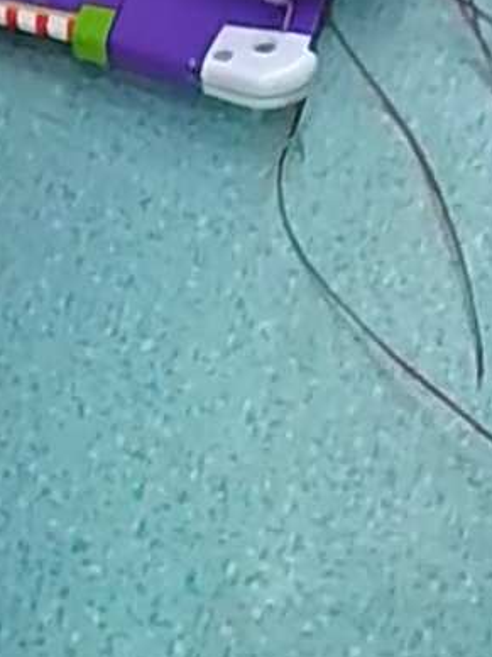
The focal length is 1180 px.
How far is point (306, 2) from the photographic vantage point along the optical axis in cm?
30.7

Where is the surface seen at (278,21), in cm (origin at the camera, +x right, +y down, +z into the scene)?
(0.9, -8.1, 30.9)

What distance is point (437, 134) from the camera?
0.324 m

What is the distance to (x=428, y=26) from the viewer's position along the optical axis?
33.3 centimetres

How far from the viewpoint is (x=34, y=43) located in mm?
323

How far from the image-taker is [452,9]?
33.1 centimetres

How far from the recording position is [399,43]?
332 millimetres

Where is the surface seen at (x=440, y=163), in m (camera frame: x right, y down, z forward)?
(0.053, -0.045, 0.320)

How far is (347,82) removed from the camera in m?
0.317

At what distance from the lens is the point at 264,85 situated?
1.008 feet

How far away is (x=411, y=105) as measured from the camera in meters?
0.326
